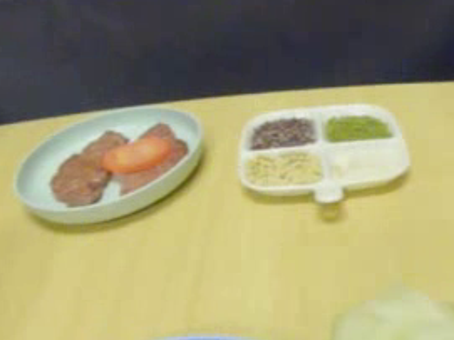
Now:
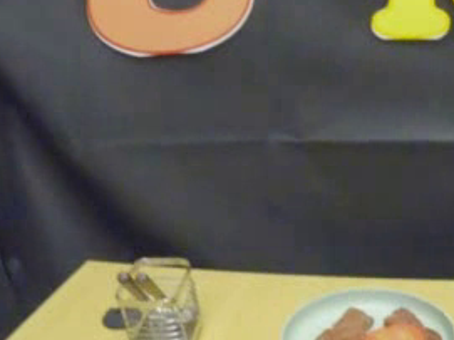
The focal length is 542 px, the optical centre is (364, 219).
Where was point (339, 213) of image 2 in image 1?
[122, 52]
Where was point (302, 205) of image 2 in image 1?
[85, 49]
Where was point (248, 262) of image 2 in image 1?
[46, 119]
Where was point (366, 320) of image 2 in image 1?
[118, 141]
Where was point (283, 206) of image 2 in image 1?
[68, 54]
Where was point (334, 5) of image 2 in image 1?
out of view
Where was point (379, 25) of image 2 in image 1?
out of view
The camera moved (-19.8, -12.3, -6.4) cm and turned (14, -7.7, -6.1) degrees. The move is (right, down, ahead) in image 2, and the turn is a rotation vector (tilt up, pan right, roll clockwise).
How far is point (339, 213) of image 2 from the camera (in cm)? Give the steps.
Same point in image 1: (122, 52)
Lens distortion: too large to triangulate
Estimated depth ~ 87.8 cm
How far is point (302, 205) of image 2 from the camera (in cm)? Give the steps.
Same point in image 1: (85, 49)
Lens distortion: too large to triangulate
Estimated depth ~ 87.2 cm
